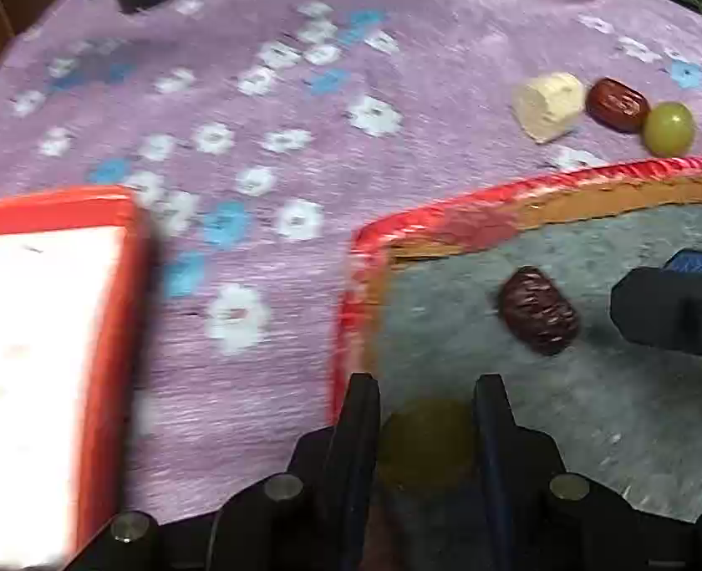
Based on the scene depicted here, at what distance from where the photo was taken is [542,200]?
6.72 inches

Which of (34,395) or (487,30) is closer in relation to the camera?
(34,395)

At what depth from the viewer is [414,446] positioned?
13.0 cm

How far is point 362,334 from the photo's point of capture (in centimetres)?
15.3

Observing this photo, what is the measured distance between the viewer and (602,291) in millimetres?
153

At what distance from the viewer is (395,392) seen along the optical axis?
14.3cm

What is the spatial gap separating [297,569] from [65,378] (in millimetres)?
132

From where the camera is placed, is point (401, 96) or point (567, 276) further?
point (401, 96)

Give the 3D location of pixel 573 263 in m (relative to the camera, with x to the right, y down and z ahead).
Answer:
(0.073, -0.007, 0.159)

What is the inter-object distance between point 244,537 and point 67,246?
17.1 centimetres

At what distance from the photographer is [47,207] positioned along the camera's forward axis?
0.18 m

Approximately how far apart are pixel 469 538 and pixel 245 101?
0.712 feet

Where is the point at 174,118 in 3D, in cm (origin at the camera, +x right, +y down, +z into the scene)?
(-9.3, -8.3, 24.5)

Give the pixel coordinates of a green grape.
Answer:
(428, 447)

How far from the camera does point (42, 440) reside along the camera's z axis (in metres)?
0.15

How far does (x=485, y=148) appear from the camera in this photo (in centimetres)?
20.4

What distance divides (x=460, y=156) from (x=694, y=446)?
142mm

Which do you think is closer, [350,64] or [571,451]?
[571,451]
